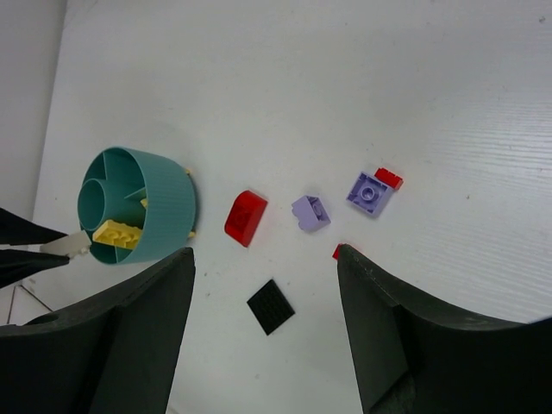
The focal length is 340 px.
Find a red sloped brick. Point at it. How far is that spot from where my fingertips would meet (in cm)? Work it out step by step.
Where the fingertips would meet: pixel (265, 253), depth: about 14.9 cm
Red sloped brick: pixel (246, 216), depth: about 40.0 cm
Forward = object depth - fingertip depth = 40.0 - 14.9 = 25.1 cm
Right of the fingertips: about -3.2 cm
Down from the fingertips: about -1.1 cm
Straight-line distance = sqrt(forward^2 + right^2 + down^2) = sqrt(25.1^2 + (-3.2)^2 + (-1.1)^2) = 25.3 cm
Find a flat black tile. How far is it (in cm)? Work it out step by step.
Location: (269, 305)
Edges: (258, 290), (281, 325)
Size in pixels = sqrt((281 - 258)^2 + (325 - 290)^2) = 42 px
Physical size: about 4.8 cm
Distance from the camera = focal length * physical size / size in pixels = 340 * 4.8 / 42 = 38.9 cm
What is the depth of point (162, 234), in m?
0.408
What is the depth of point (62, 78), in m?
0.694
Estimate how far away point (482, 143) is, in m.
0.291
